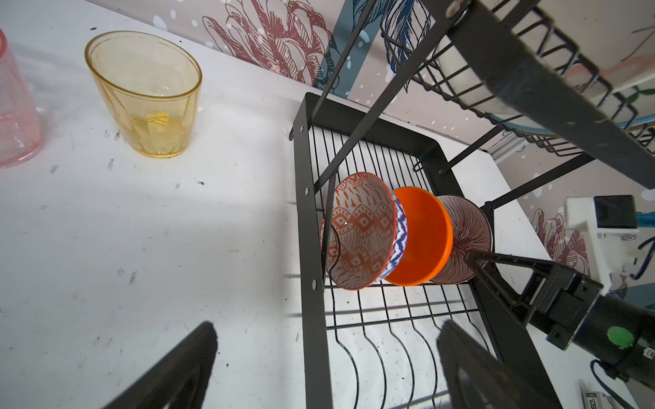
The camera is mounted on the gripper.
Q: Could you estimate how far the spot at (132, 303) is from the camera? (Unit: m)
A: 0.193
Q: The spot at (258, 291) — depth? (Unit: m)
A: 0.240
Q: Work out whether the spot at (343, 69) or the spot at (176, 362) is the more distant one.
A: spot at (343, 69)
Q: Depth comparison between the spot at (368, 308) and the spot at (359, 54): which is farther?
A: spot at (359, 54)
